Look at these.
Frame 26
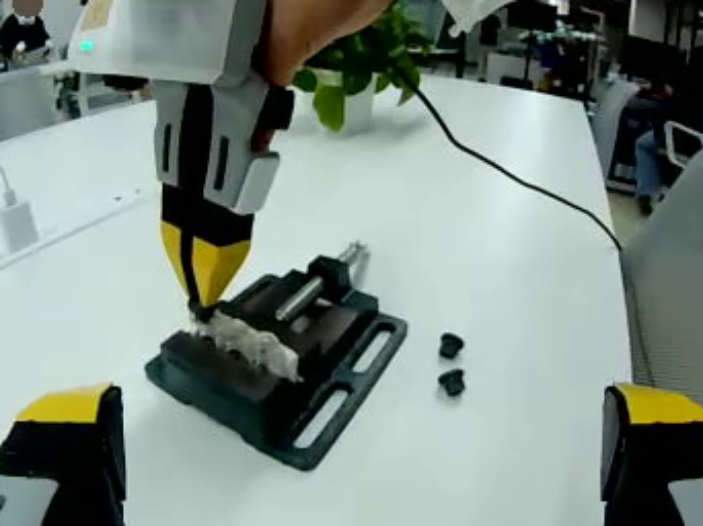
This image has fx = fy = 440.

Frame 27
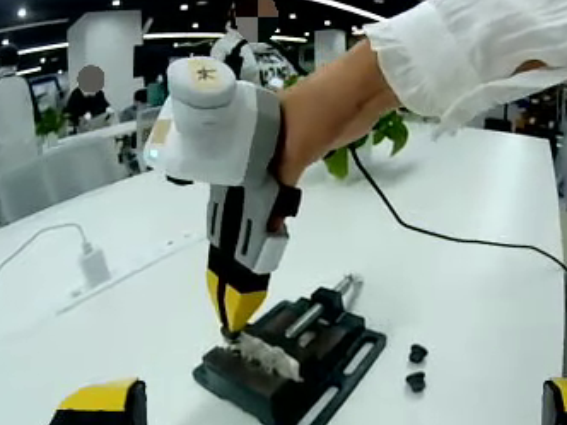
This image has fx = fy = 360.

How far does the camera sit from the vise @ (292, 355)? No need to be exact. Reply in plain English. Roughly 28 centimetres.
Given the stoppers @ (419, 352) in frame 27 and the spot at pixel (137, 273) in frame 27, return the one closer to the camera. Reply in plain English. The stoppers @ (419, 352) in frame 27 is nearer the lens.
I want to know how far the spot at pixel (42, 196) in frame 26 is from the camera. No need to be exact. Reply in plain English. The depth is 52 centimetres.
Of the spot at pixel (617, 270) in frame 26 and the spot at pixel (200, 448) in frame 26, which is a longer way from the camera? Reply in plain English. The spot at pixel (617, 270) in frame 26 sits farther back.
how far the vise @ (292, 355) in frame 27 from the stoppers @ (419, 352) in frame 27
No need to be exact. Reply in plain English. I get 12 centimetres.
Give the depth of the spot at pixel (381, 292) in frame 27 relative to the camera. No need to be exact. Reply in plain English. I'd estimate 43 centimetres.
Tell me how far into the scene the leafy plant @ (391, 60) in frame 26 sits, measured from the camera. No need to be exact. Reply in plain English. Maybe 75 centimetres.
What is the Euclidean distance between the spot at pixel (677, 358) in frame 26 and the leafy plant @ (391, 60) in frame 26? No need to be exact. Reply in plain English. It's about 69 centimetres.
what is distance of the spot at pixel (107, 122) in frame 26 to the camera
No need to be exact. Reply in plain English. Looks like 89 centimetres.
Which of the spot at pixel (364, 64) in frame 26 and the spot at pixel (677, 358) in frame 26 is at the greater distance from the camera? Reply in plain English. Looks like the spot at pixel (364, 64) in frame 26.
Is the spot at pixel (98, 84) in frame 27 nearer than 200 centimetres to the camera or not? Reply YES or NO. NO
